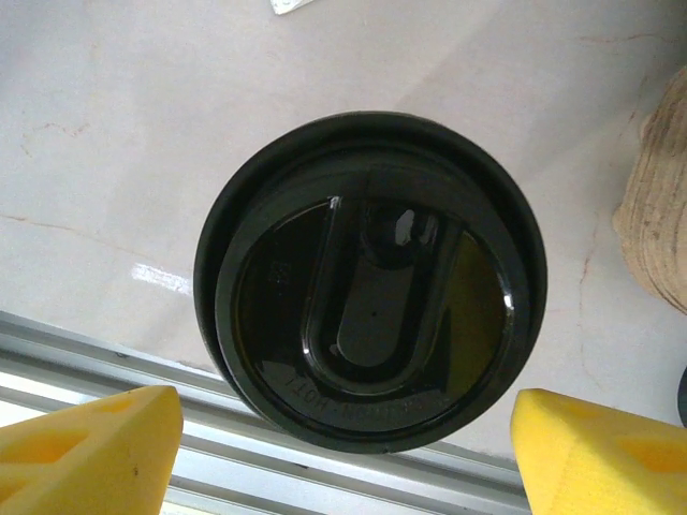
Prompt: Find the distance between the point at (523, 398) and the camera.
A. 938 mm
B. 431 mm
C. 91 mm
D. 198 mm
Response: C

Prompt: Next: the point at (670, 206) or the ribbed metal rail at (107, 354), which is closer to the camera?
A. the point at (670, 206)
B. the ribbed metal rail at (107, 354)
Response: A

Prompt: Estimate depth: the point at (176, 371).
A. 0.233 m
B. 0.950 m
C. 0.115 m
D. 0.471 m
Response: A

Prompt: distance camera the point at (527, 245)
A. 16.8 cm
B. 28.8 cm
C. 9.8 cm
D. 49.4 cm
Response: C

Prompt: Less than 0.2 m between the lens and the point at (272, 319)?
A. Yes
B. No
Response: A

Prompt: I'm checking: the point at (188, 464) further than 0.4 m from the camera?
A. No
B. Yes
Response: A

